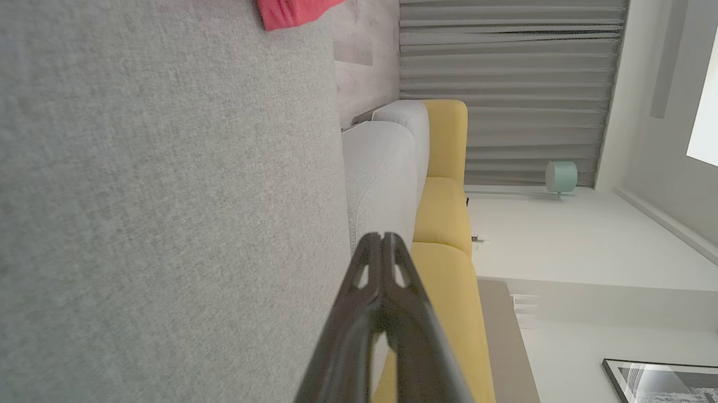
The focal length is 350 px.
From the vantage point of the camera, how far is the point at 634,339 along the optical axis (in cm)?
177.1

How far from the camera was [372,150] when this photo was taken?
972 millimetres

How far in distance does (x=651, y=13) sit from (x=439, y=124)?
2154 mm

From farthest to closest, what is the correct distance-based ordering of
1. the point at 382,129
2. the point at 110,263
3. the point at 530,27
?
the point at 530,27 → the point at 382,129 → the point at 110,263

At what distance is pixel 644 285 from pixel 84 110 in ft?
7.980

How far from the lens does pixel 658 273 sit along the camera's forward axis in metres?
1.910

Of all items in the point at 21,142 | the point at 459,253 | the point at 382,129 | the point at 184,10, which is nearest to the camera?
the point at 21,142

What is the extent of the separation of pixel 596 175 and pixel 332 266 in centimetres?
390.5

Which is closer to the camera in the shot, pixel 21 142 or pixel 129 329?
pixel 21 142

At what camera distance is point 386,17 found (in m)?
2.654

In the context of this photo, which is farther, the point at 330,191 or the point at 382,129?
the point at 382,129

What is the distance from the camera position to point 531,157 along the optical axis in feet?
11.458

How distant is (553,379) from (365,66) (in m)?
1.929

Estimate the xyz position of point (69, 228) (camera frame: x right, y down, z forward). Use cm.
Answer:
(-8.8, 0.8, 10.7)

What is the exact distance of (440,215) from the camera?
2048 mm

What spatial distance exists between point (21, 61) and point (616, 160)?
4.151m

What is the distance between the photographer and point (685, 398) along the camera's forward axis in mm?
1367

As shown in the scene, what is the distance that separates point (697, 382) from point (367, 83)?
90.89 inches

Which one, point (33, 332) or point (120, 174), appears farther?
point (120, 174)

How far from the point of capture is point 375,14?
2.253 m

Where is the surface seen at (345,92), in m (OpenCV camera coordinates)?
(-0.060, -0.523, 1.686)

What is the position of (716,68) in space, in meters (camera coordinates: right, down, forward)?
(2.484, -0.935, 2.200)

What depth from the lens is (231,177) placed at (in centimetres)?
18.0
